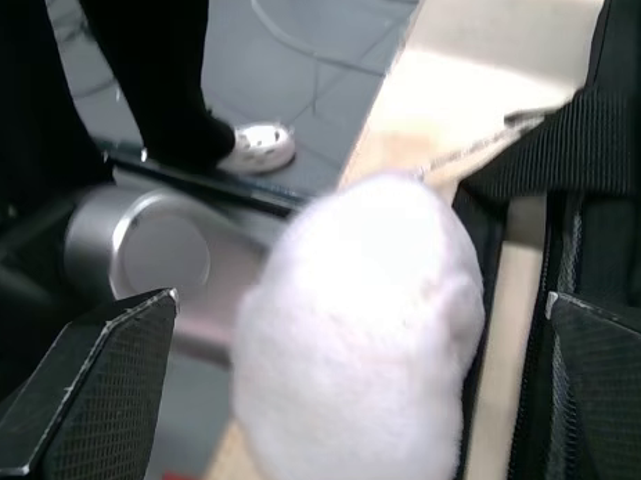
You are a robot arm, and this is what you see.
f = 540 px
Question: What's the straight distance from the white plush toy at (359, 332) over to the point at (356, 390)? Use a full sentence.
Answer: The straight-line distance between the white plush toy at (359, 332) and the point at (356, 390) is 1.1 centimetres.

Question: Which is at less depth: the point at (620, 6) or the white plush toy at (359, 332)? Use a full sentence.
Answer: Looking at the point at (620, 6) and the white plush toy at (359, 332), what sits nearer the lens is the white plush toy at (359, 332).

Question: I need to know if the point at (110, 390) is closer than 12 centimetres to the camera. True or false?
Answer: true

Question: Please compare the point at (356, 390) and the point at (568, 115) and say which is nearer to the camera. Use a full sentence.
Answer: Between the point at (356, 390) and the point at (568, 115), the lens is nearest to the point at (356, 390).

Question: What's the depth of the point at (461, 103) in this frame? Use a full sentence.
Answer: The point at (461, 103) lies at roughly 19.2 centimetres from the camera.

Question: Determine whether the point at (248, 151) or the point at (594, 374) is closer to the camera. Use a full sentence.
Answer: Of the two, the point at (248, 151) and the point at (594, 374), the one nearest the camera is the point at (594, 374).

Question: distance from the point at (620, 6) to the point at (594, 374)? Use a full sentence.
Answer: The point at (620, 6) and the point at (594, 374) are 15.1 centimetres apart.

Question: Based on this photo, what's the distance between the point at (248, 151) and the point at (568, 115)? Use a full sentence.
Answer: As the crow flies, the point at (248, 151) to the point at (568, 115) is 91.5 centimetres.

